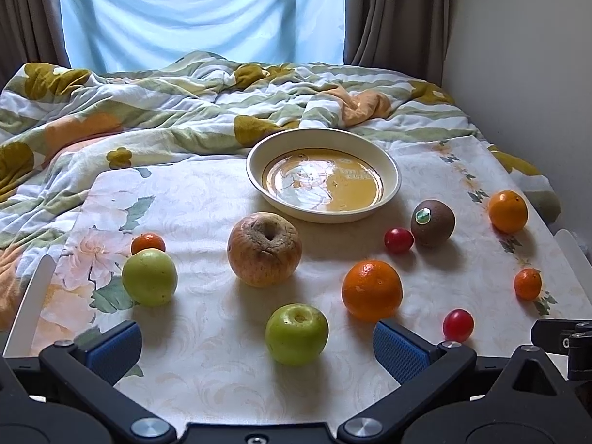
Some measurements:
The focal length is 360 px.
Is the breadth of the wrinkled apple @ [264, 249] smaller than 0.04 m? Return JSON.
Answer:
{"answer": false}
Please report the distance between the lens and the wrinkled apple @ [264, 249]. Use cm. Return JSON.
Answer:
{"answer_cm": 31.3}
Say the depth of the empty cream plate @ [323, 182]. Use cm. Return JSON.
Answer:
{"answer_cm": 45.8}
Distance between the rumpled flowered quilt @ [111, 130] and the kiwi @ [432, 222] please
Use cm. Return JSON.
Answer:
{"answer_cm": 87.5}
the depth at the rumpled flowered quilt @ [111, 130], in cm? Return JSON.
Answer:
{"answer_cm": 92.6}
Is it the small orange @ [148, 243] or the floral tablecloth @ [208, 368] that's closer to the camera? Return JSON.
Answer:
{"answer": "floral tablecloth"}
